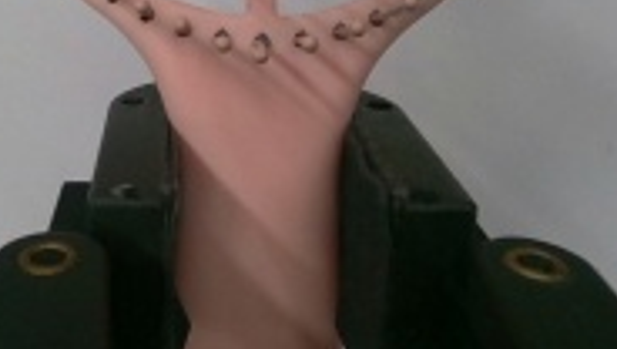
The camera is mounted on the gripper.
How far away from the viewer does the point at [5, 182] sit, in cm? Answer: 19.3
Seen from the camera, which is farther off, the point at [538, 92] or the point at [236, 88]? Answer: point at [538, 92]
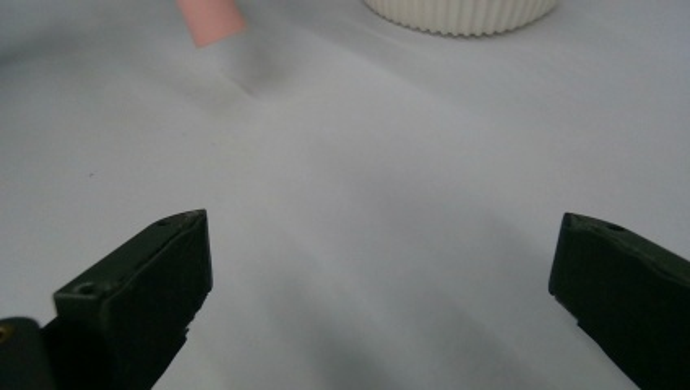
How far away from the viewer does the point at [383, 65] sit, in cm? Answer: 22.0
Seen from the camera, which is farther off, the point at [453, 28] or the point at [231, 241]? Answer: point at [453, 28]
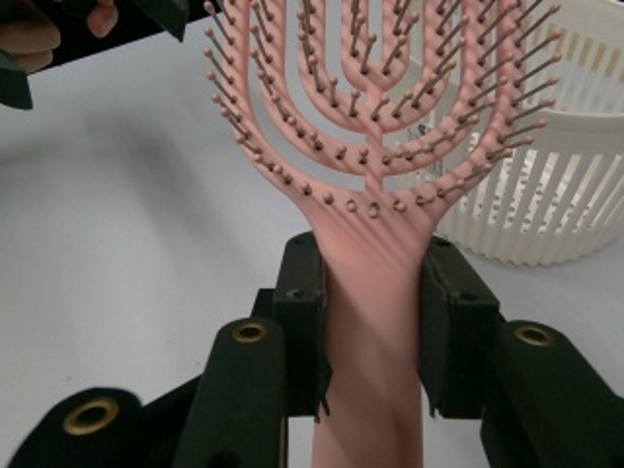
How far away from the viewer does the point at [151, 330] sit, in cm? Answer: 23.3
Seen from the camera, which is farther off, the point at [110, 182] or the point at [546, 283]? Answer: point at [110, 182]
